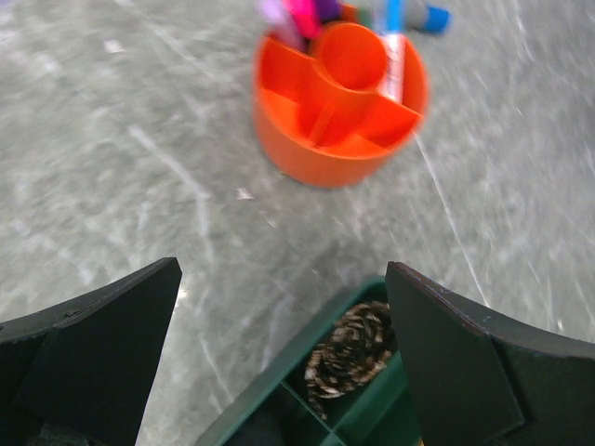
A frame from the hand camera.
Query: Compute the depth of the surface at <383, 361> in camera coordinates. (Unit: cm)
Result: ~28.8cm
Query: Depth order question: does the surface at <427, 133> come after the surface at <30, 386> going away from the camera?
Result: yes
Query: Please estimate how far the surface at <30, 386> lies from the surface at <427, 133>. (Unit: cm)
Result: ~43.0cm
